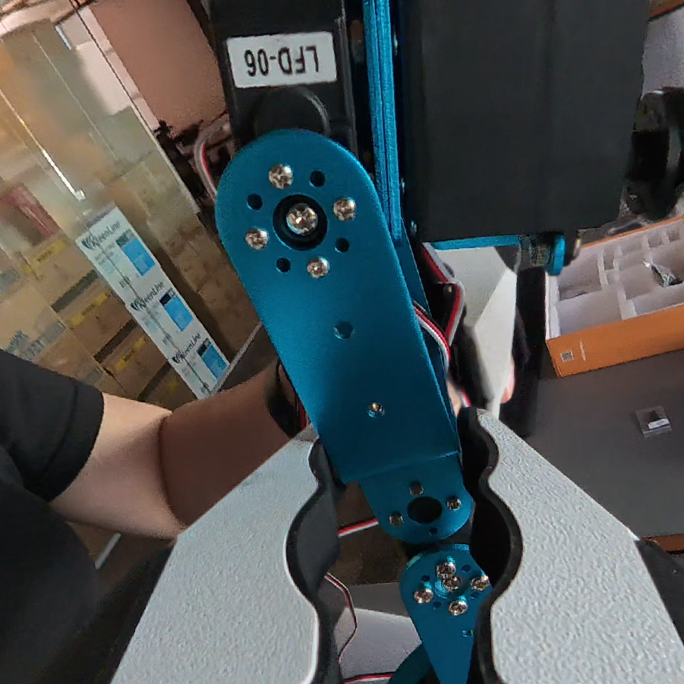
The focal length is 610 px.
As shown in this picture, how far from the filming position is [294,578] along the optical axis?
8.5cm

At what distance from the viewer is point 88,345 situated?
3086 mm

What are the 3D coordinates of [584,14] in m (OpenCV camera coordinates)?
(0.040, -0.051, 0.108)

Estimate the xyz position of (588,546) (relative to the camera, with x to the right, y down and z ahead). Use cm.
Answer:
(3.8, 3.1, 8.5)

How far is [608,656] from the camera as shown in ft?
0.215

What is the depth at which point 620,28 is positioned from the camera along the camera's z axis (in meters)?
0.108

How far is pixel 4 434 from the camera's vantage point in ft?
1.310

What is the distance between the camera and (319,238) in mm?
106

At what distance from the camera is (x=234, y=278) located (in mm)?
4173

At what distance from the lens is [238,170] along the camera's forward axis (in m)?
0.103

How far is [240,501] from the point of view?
10.3 centimetres
